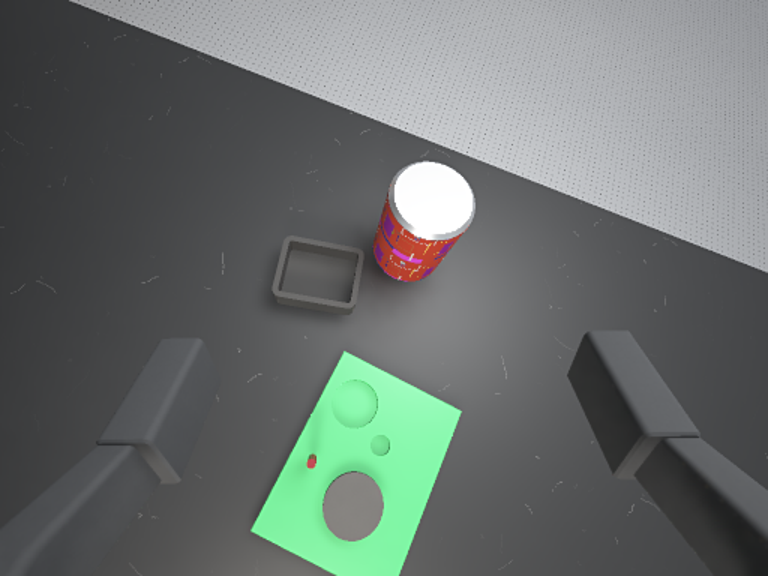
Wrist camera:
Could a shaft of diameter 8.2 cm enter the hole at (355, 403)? No.
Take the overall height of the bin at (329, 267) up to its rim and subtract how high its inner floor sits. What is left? 2.1 cm.
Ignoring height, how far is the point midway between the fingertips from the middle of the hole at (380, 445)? 5.4 cm.
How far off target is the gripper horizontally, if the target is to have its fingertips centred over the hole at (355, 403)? 1.4 cm.
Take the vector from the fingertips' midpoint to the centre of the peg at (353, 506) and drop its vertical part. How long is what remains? 8.6 cm.
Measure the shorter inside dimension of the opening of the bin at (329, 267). 5.2 cm.
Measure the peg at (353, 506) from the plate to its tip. 0.8 cm.
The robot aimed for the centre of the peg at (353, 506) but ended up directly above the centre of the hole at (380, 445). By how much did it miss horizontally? 5.2 cm.
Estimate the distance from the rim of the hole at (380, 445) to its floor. 0.6 cm.
